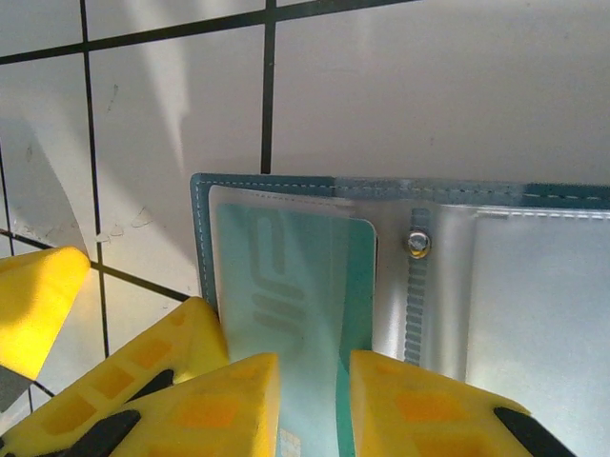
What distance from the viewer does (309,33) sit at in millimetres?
105

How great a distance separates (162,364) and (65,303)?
4.36 inches

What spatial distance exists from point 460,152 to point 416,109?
15 millimetres

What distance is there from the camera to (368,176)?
4.02 inches

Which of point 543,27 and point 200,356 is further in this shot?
point 200,356

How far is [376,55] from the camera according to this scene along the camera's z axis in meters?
0.096

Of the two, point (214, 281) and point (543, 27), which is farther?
point (214, 281)

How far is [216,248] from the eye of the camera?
0.121 meters

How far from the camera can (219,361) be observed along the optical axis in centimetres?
11.8

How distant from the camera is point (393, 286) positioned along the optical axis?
3.74 inches

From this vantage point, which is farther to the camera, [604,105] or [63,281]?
[63,281]

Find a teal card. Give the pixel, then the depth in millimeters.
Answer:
(295, 276), 104 millimeters

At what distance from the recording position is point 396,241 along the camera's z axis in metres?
0.093

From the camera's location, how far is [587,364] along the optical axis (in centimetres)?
8.2

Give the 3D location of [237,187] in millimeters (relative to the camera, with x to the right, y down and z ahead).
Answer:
(-21, -14, 118)

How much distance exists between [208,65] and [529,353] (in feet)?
0.415

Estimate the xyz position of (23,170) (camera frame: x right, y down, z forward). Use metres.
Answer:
(-0.159, -0.035, 0.210)

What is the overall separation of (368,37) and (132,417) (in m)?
0.099
